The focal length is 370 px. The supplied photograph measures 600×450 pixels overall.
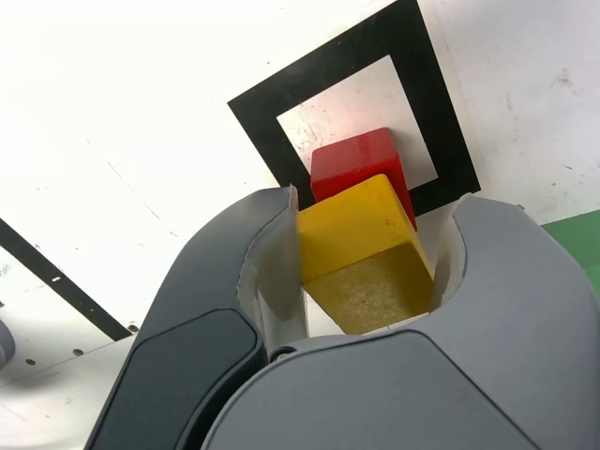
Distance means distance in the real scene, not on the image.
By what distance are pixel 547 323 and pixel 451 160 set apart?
0.147m

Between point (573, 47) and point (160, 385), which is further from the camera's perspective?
point (573, 47)

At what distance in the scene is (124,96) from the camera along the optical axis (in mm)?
186

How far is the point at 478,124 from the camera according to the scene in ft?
0.598

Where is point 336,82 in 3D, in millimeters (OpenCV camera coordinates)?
(19, -69, 176)

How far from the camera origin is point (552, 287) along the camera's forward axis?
0.067 metres

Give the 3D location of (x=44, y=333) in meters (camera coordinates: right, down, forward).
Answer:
(-0.203, 0.087, 0.291)

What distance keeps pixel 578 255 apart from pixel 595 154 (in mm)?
53

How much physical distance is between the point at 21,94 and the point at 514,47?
0.243 m

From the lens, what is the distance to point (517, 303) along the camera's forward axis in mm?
65

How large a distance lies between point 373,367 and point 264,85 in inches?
6.08

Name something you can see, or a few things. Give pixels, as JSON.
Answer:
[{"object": "yellow cube", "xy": [362, 253]}]

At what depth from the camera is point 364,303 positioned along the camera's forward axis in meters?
0.128

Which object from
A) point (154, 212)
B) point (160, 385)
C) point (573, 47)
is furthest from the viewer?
point (154, 212)

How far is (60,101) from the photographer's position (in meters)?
0.190

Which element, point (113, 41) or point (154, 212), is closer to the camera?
point (113, 41)

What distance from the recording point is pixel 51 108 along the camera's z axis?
192mm

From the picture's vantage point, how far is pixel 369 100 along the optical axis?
0.590 feet
